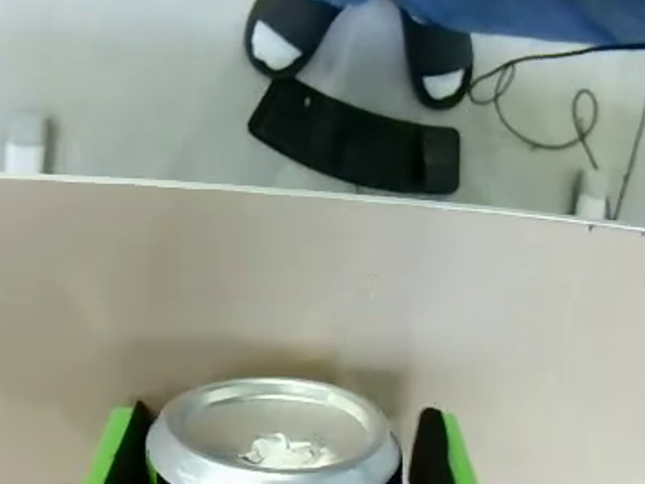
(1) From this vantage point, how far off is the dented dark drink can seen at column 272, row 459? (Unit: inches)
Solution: around 4.6in
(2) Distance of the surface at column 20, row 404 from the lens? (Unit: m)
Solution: around 0.140m
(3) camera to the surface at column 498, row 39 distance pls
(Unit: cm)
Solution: around 107.2cm
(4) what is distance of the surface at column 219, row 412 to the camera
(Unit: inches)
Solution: around 5.0in
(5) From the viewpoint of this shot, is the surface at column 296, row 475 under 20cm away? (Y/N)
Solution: Y
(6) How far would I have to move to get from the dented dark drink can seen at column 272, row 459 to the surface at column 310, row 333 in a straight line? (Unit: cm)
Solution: around 4.3cm
